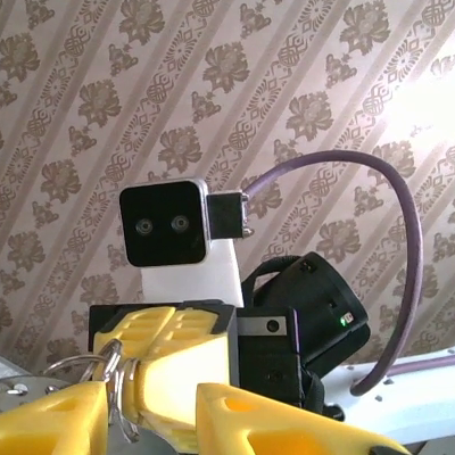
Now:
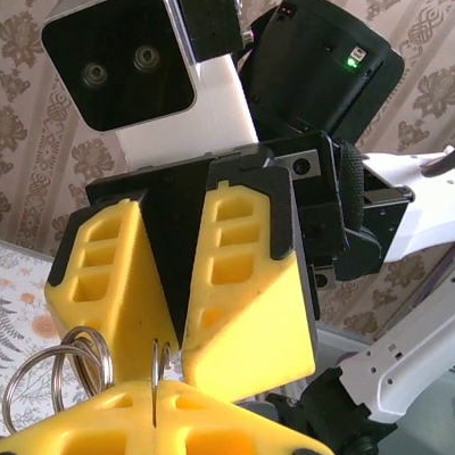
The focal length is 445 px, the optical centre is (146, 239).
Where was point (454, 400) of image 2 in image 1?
out of view
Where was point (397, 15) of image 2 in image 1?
[379, 216]
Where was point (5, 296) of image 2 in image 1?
out of view
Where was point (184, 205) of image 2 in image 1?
hidden
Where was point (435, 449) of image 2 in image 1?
out of view
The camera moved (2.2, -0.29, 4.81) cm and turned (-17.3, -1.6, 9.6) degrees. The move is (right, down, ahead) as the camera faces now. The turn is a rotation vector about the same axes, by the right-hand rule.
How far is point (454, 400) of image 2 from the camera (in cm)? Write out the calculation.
In image 1: out of view, so can't triangulate
Estimated depth ~ 76.4 cm
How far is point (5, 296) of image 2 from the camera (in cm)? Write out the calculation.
In image 1: out of view, so can't triangulate
Estimated depth ~ 61.5 cm
